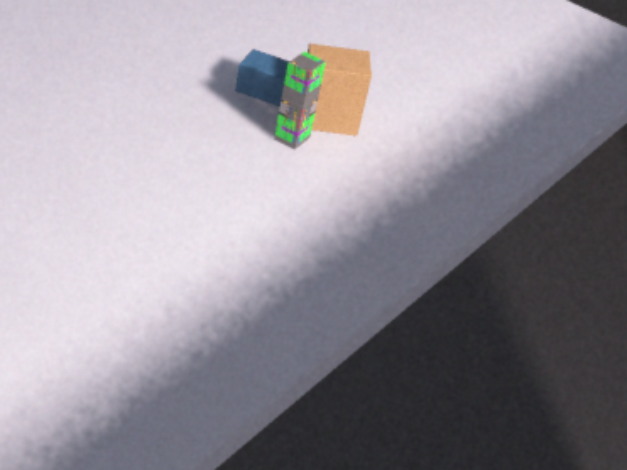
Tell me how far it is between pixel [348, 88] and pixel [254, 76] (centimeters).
10.9cm.
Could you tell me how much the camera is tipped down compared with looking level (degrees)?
39°.
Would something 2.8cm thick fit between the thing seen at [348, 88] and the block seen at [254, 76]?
No.
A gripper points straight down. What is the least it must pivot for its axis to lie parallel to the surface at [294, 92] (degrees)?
0°.
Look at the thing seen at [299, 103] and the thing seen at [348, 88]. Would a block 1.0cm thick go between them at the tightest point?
No.
